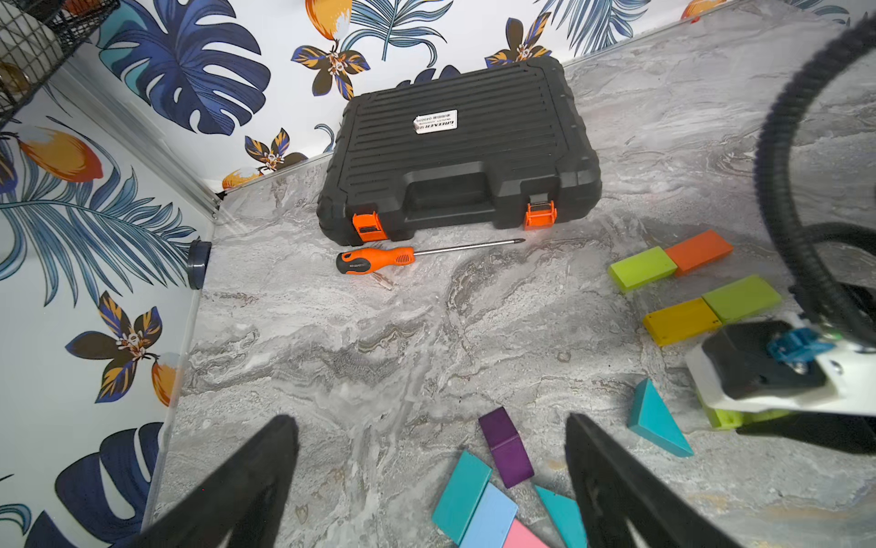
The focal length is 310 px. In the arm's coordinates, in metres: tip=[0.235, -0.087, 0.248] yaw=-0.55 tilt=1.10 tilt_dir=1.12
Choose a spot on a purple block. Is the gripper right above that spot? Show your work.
Purple block: at (500, 432)
Where the gripper would land: (479, 472)
Error right in the picture ~ 0.022 m
Error up in the picture ~ 0.029 m
Picture right, in the arm's axes = (cos(yaw), sin(yaw)) = (cos(-0.55), sin(-0.55)) = (0.853, -0.523)
Picture up, in the arm's axes = (-sin(yaw), cos(yaw)) = (0.523, 0.853)
Move = error right * picture right + error up * picture up = 0.022 * (0.853, -0.523) + 0.029 * (0.523, 0.853) = (0.034, 0.013) m
New position = tip + move = (0.235, -0.087) + (0.034, 0.013) = (0.269, -0.074) m
Distance to move = sqrt(0.034**2 + 0.013**2) = 0.036 m
Lined up (within 0.02 m)? 0.036 >= 0.02, so no
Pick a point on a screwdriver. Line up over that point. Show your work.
Screwdriver: at (363, 261)
Where the gripper would land: (479, 472)
Error right in the picture ~ -0.134 m
Error up in the picture ~ 0.226 m
Picture right, in the arm's axes = (cos(yaw), sin(yaw)) = (cos(-0.55), sin(-0.55)) = (0.853, -0.523)
Picture up, in the arm's axes = (-sin(yaw), cos(yaw)) = (0.523, 0.853)
Move = error right * picture right + error up * picture up = -0.134 * (0.853, -0.523) + 0.226 * (0.523, 0.853) = (0.004, 0.263) m
New position = tip + move = (0.235, -0.087) + (0.004, 0.263) = (0.239, 0.176) m
Distance to move = sqrt(0.004**2 + 0.263**2) = 0.263 m
Lined up to begin with (within 0.02 m)? 0.263 >= 0.02, so no
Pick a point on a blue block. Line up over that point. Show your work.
Blue block: at (497, 508)
Where the gripper would land: (479, 472)
Error right in the picture ~ 0.013 m
Error up in the picture ~ -0.025 m
Picture right, in the arm's axes = (cos(yaw), sin(yaw)) = (cos(-0.55), sin(-0.55)) = (0.853, -0.523)
Picture up, in the arm's axes = (-sin(yaw), cos(yaw)) = (0.523, 0.853)
Move = error right * picture right + error up * picture up = 0.013 * (0.853, -0.523) + (-0.025) * (0.523, 0.853) = (-0.002, -0.028) m
New position = tip + move = (0.235, -0.087) + (-0.002, -0.028) = (0.233, -0.115) m
Distance to move = sqrt((-0.002)**2 + (-0.028)**2) = 0.028 m
Lined up to begin with (within 0.02 m)? 0.028 >= 0.02, so no
